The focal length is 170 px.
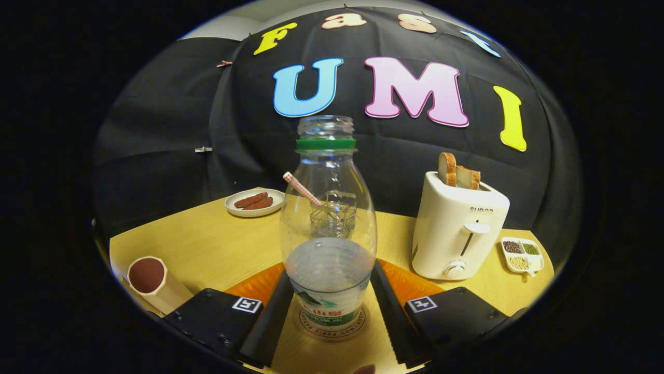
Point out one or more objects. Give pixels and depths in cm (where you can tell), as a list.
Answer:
- pale wooden table (207,243): 28.0 cm
- green neck ring (327,145)
- round printed coaster (357,324)

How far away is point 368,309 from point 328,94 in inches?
25.81

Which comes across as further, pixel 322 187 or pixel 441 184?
pixel 441 184

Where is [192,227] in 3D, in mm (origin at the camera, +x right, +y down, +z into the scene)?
(-392, 104, 330)

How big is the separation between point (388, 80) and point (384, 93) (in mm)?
64

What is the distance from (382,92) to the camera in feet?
1.413

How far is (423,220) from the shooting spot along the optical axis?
234 millimetres

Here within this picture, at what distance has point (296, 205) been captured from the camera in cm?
8.6

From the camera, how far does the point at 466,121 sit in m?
0.354

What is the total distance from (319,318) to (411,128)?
53.0 cm

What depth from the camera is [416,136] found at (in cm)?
43.4

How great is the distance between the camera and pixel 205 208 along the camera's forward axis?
0.464 m

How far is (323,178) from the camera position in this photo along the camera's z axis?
0.084m

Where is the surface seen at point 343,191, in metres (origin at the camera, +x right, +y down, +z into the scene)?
(0.003, -0.001, 0.085)

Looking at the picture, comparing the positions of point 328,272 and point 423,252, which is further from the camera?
point 423,252

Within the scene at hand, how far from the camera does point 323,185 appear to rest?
3.30 inches

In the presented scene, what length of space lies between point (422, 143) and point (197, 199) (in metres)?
1.134

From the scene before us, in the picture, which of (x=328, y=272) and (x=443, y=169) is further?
(x=443, y=169)
